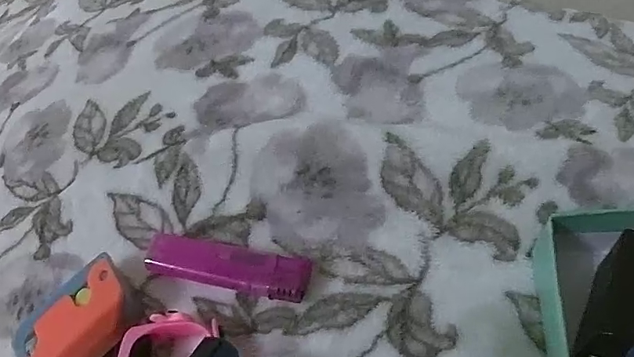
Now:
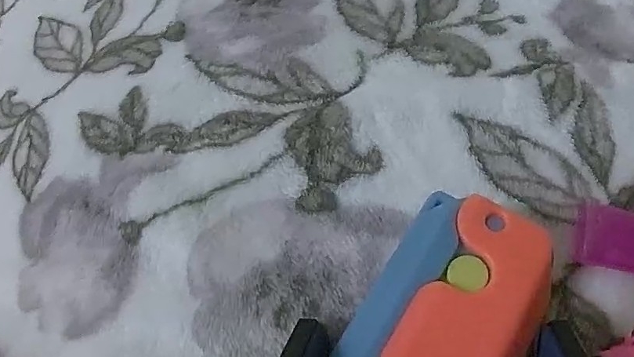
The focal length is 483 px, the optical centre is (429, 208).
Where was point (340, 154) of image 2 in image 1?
[53, 226]
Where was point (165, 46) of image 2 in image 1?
out of view
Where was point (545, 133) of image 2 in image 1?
[155, 195]
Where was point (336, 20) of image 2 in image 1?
[69, 142]
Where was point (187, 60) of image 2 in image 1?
[1, 179]
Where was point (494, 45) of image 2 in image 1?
[146, 139]
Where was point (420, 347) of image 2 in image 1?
[44, 319]
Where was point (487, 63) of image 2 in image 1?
[137, 154]
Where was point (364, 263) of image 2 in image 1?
[53, 284]
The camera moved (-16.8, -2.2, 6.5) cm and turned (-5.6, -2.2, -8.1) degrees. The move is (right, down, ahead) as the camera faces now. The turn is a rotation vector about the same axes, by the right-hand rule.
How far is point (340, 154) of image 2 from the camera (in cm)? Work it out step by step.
Same point in image 1: (53, 226)
Lens distortion: too large to triangulate
Depth ≈ 14.7 cm
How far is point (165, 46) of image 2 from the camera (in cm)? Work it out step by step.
Same point in image 1: out of view, so can't triangulate
Depth ≈ 16.2 cm
